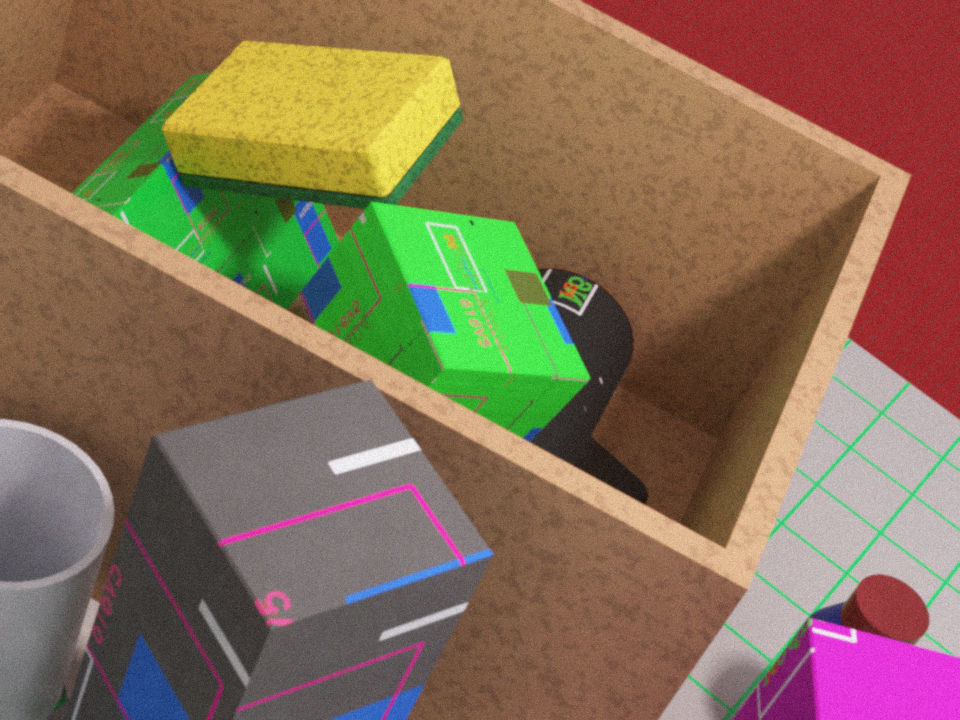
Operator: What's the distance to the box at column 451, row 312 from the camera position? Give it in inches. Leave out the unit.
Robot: 27.5
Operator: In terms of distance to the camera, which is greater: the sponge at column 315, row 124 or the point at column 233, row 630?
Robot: sponge at column 315, row 124
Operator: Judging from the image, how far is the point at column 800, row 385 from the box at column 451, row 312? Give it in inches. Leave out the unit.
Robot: 5.0
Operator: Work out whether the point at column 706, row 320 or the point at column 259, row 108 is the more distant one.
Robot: point at column 706, row 320
